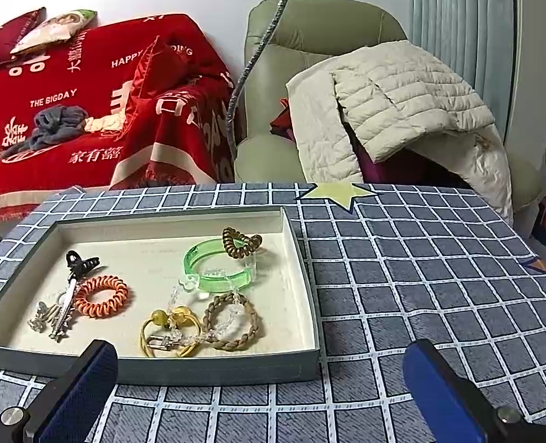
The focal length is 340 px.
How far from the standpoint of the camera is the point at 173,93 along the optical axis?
966mm

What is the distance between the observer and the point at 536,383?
196 mm

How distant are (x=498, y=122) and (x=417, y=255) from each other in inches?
44.75

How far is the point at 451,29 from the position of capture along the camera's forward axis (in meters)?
1.170

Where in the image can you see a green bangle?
[216, 269]

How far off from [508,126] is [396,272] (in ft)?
3.946

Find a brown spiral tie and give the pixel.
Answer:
[238,244]

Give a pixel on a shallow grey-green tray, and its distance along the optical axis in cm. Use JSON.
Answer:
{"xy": [212, 369], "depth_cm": 20.7}

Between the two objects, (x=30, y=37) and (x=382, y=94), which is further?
(x=30, y=37)

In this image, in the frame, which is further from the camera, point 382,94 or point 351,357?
point 382,94

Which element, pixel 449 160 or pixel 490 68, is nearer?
pixel 449 160

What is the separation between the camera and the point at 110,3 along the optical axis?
1.471 metres

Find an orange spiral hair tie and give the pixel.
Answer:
(102, 296)

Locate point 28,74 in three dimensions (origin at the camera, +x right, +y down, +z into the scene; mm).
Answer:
(-1314, -841, 1372)

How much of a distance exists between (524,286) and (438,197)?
8.80 inches

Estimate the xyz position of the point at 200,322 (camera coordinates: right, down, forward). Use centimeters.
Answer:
(-6.0, 8.4, 27.1)

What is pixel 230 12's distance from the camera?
1539mm

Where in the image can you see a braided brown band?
(232, 321)

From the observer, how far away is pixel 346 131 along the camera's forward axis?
0.732 m

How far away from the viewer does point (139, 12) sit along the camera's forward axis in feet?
4.955

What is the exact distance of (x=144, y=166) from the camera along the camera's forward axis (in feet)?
3.171

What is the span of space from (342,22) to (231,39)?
0.636 meters
